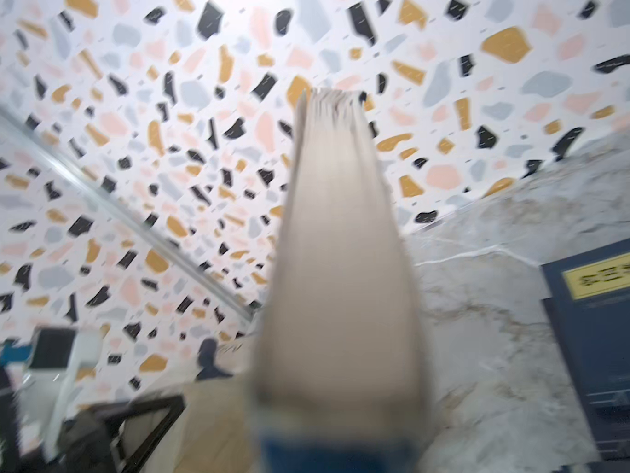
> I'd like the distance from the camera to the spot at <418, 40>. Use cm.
46.4 cm
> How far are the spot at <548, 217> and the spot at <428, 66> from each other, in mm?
272 mm
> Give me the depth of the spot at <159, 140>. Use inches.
27.3 in
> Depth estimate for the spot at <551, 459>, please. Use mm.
260 mm
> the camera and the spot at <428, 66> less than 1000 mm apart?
Yep
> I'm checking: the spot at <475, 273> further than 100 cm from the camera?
Nope
